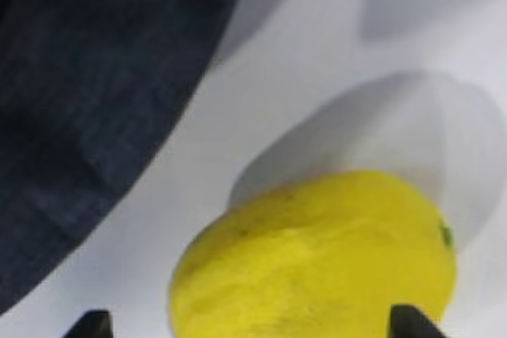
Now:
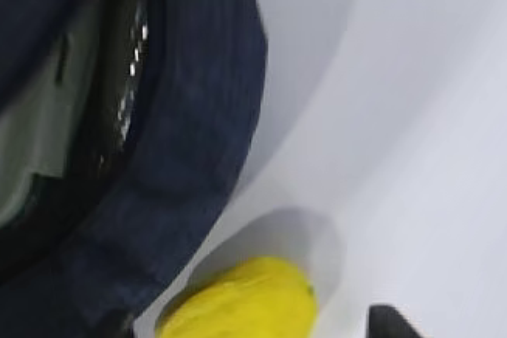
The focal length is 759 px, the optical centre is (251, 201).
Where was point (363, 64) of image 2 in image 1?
out of view
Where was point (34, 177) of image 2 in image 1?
out of view
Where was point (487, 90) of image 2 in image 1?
out of view
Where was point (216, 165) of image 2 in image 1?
out of view
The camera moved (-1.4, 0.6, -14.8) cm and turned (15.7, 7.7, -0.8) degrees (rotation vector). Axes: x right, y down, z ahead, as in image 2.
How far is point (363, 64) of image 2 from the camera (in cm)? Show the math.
In image 1: out of view, so can't triangulate
Depth by eye ≈ 34.6 cm
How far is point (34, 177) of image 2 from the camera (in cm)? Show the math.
In image 1: out of view, so can't triangulate
Depth by eye ≈ 29.9 cm
